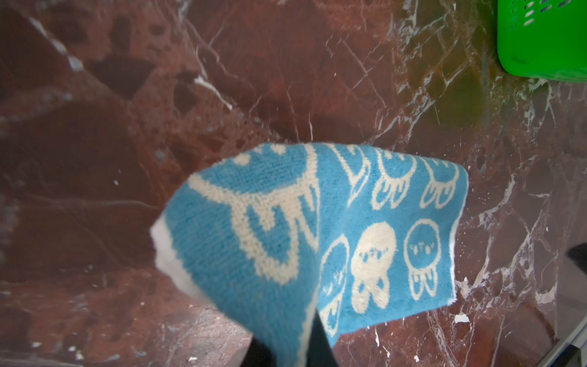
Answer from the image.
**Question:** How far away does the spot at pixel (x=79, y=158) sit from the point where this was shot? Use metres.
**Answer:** 0.113 m

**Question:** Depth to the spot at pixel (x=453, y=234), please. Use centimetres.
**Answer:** 20.1 cm

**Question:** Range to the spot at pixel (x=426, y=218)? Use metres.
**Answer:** 0.180 m

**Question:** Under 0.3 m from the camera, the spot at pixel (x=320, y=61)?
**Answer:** yes

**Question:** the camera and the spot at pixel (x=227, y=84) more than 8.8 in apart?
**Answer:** no

